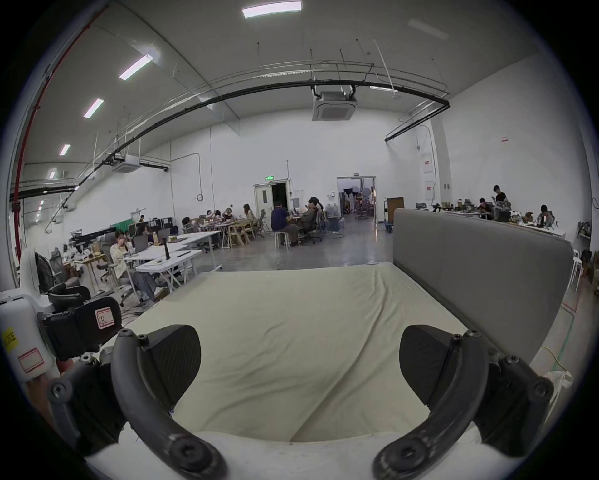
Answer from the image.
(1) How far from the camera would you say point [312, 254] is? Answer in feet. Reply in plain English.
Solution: Roughly 13.0 ft.
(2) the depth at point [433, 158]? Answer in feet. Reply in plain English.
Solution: About 17.7 ft.
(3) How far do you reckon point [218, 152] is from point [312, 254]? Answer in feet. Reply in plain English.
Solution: The distance is about 20.5 ft.
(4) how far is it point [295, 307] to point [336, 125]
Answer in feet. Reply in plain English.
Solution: It comes to 24.5 ft.
